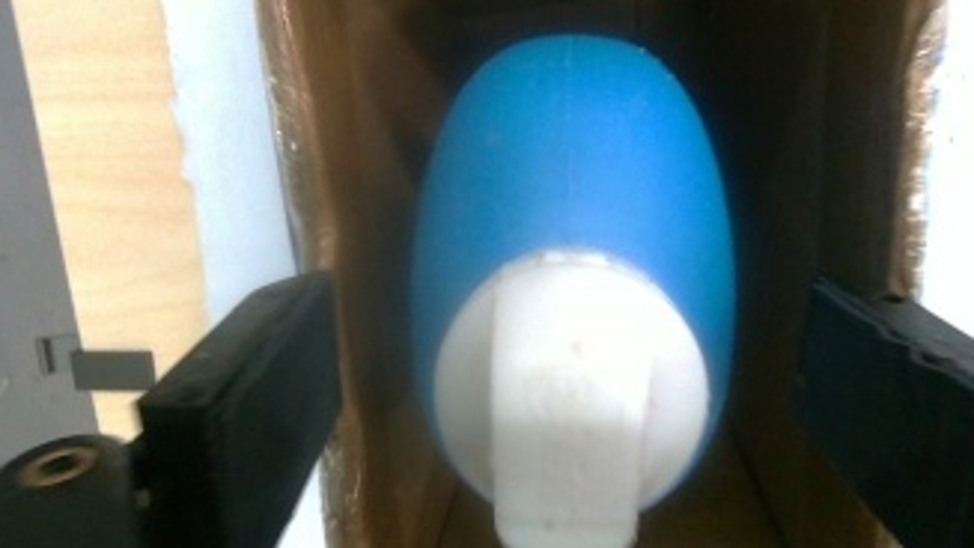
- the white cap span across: 3.2 centimetres.
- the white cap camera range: 6.7 centimetres.
